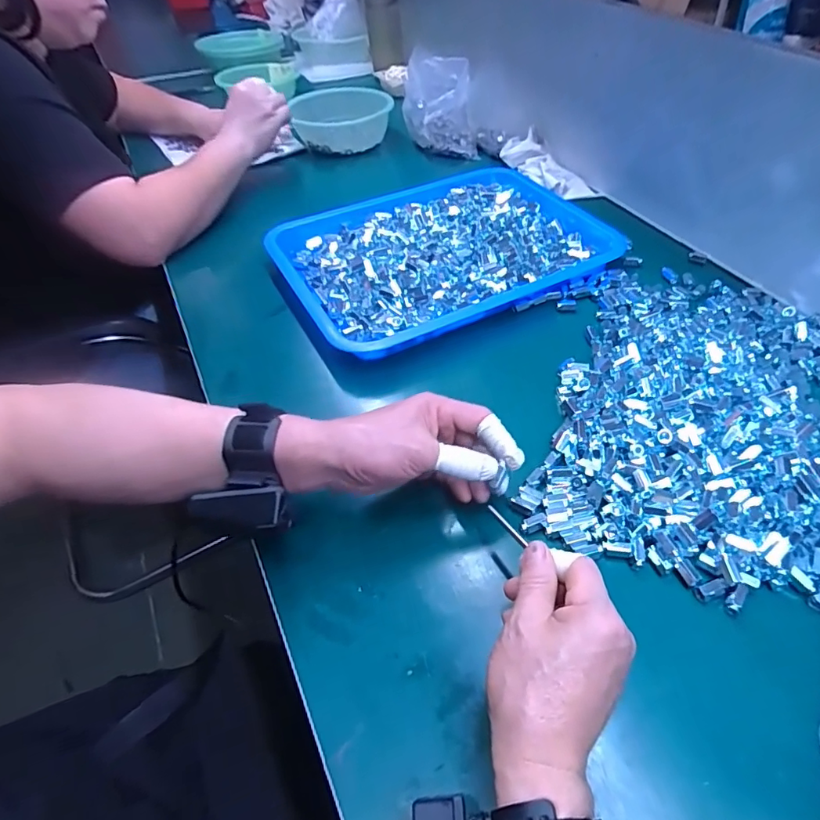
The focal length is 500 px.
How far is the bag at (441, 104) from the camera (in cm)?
86.6
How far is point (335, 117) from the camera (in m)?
0.87
